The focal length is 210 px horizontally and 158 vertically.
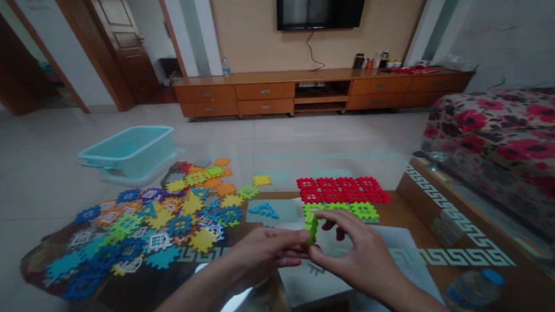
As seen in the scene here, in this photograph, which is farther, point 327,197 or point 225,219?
point 327,197

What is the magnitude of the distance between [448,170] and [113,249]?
1462 millimetres

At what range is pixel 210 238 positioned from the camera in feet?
1.562

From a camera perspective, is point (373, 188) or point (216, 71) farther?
point (216, 71)

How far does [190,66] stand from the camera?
188.6cm

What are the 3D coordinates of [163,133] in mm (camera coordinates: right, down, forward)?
(-385, -99, 680)

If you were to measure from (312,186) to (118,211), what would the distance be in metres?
0.514

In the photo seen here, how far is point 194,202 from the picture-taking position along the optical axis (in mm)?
562

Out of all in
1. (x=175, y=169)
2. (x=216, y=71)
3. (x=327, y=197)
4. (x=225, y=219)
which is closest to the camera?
(x=225, y=219)

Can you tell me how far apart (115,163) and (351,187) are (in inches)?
25.97

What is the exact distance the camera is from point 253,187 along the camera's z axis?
615mm

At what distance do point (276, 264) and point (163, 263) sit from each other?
0.787 ft

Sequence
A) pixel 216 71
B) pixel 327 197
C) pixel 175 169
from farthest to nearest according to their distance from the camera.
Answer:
1. pixel 216 71
2. pixel 175 169
3. pixel 327 197

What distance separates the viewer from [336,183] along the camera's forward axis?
0.622m

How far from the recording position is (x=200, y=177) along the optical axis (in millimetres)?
643

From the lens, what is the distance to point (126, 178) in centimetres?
64.7

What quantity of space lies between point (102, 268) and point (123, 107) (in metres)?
2.754

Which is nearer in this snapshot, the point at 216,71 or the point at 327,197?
the point at 327,197

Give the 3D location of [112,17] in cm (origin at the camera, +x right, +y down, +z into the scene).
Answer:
(-168.6, -186.9, 180.6)

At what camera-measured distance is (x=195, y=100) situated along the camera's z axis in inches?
72.16

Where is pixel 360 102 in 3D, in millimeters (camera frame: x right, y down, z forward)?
(751, -652, 1898)

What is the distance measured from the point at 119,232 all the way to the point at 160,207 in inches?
3.92

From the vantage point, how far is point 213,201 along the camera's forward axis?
1.859 ft
